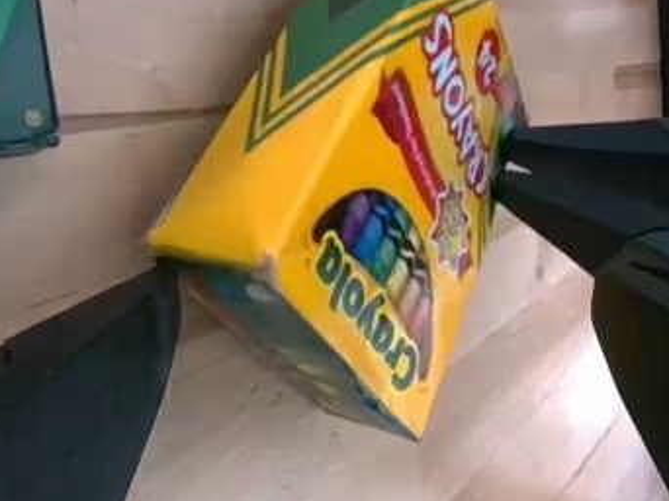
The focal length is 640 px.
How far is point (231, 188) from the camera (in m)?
0.104
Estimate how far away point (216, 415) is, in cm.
13.0
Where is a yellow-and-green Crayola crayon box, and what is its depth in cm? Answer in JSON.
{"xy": [321, 227], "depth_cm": 10.7}
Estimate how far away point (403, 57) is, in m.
0.124
